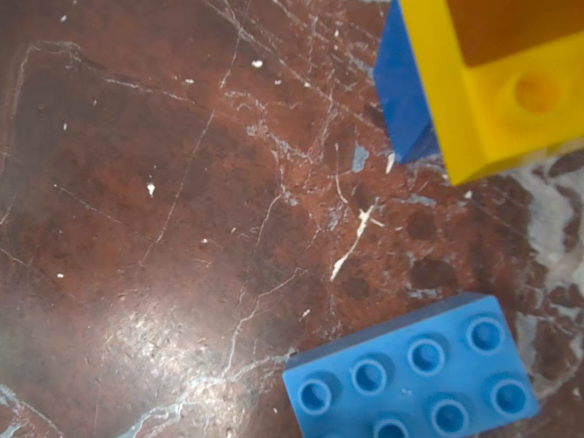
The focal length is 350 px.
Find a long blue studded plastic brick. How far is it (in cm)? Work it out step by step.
Location: (421, 381)
Endpoints: (299, 423), (515, 348)
Size in pixels = √((515 − 299)² + (423 − 348)²) = 229 px
Actual size ≈ 6.3 cm
Depth = focal length × actual size / size in pixels = 350 × 6.3 / 229 = 9.6 cm
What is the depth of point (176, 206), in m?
0.13
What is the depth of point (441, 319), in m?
0.10
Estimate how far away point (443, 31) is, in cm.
6.6
